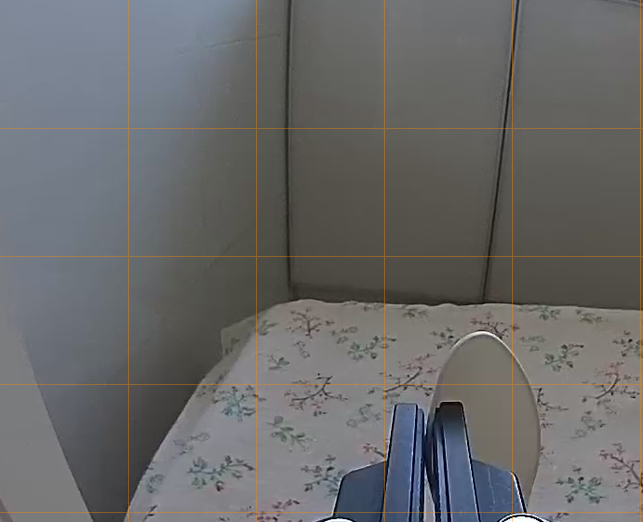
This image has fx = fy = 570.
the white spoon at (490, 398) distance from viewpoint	13.4 cm
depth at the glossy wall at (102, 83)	49.8 cm
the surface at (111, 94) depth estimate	51.5 cm
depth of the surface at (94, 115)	49.7 cm
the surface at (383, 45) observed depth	96.6 cm
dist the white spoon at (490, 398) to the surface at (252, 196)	84.9 cm
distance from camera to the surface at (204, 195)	76.8 cm
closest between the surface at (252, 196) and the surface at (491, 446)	The surface at (491, 446)
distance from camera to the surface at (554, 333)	58.2 cm
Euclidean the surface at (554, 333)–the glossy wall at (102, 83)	53.0 cm
